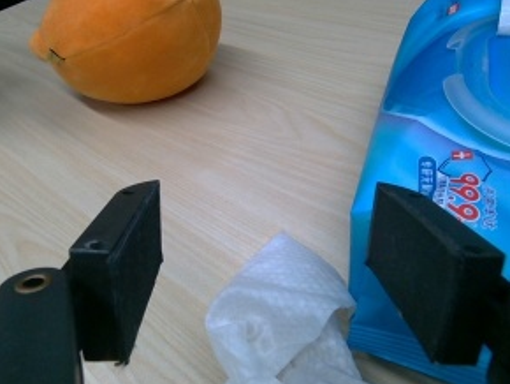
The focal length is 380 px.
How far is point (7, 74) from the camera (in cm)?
39.5
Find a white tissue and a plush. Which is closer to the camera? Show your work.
White tissue: at (282, 351), depth ≈ 13.5 cm
Plush: at (125, 34), depth ≈ 25.3 cm
Depths: 13.5 < 25.3
Closer to the camera: white tissue
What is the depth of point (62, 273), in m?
0.066
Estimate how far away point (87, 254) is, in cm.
6.6
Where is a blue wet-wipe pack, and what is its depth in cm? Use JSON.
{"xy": [486, 138], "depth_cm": 13.8}
